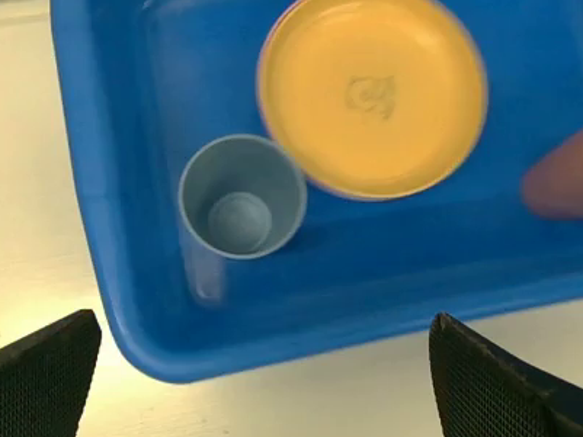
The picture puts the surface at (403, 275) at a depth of 52.8 centimetres.
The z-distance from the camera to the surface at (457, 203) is 54.6 centimetres.
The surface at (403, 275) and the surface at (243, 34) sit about 27.1 centimetres from each other.
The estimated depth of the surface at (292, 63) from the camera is 52.1 centimetres.
